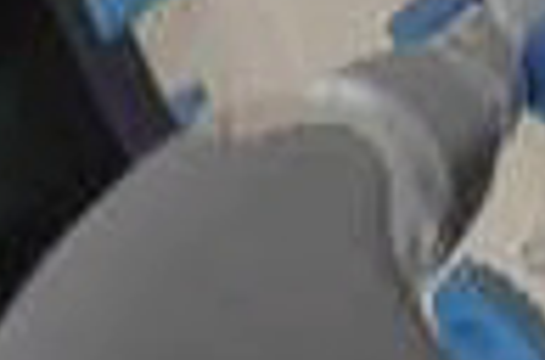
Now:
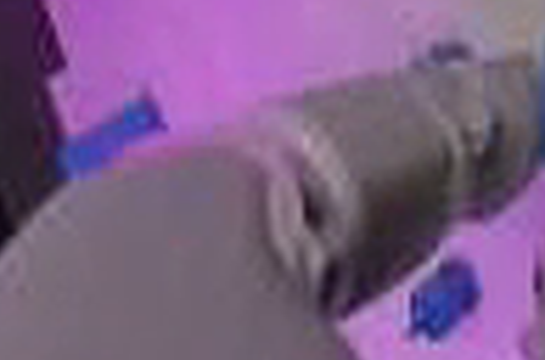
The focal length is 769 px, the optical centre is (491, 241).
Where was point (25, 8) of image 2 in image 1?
out of view
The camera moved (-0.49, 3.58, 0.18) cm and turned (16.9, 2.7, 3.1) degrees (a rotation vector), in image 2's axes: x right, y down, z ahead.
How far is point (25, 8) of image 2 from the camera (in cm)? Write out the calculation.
Match in image 1: out of view, so can't triangulate
Depth by eye: about 34.8 cm
